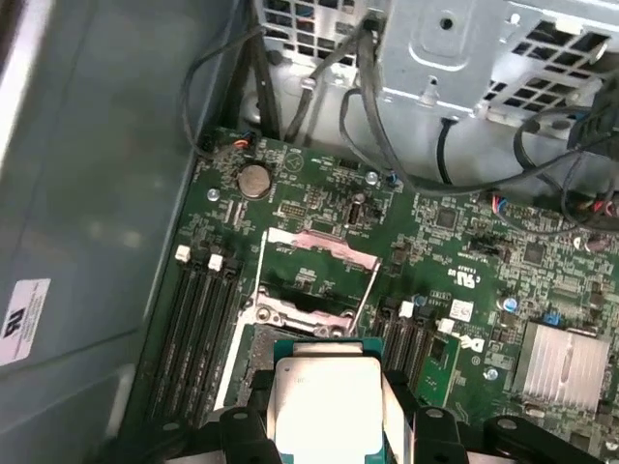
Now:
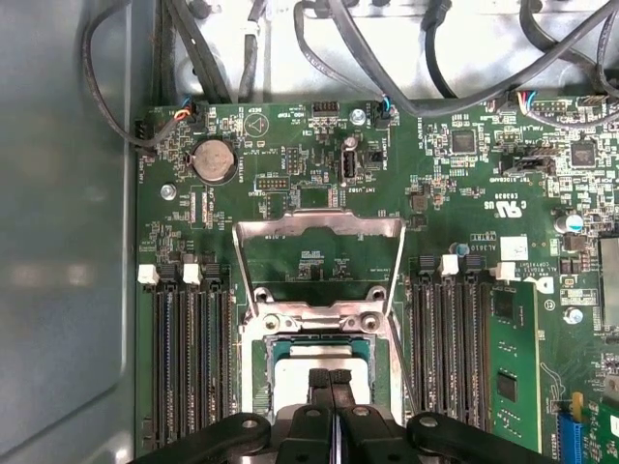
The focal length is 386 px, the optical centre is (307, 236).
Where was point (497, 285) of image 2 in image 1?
[437, 334]
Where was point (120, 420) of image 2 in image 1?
[131, 355]
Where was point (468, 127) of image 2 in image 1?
[453, 208]
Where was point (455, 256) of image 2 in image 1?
[412, 304]
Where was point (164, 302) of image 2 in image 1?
[188, 277]
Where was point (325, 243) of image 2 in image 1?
[320, 266]
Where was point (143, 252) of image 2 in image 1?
[181, 235]
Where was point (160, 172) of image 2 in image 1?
[210, 178]
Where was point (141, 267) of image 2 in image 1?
[181, 247]
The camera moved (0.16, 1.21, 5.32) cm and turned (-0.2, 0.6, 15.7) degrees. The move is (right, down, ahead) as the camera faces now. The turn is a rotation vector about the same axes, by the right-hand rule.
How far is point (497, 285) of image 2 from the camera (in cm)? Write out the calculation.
Match in image 1: (437, 334)
Lens distortion: small
With the camera's turn undone = (437, 334) rotated by (0.2, -0.6, -15.7) degrees = (454, 294)
Disparity in x = 454 - 497 = -43 px
Pixels from centre = 454 - 307 = 147 px
Depth = (focal length * move right - pixels from centre * move ahead) / disparity = (386 * 0.16 - 147 * 5.32) / (-43) = (61.76 - 782.04) / (-43) = -720.28 / (-43) = 16.8 cm
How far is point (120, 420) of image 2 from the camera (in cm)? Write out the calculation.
Match in image 1: (131, 355)
Lens distortion: small
With the camera's turn undone = (131, 355) rotated by (0.2, -0.6, -15.7) degrees = (165, 398)
Disparity in x = 165 - 120 = 45 px
Pixels from centre = 165 - 307 = -142 px
Depth = (focal length * move right - pixels from centre * move ahead) / disparity = (386 * 0.16 - (-142) * 5.32) / 45 = (61.76 - (-755.44)) / 45 = 817.2 / 45 = 18.2 cm
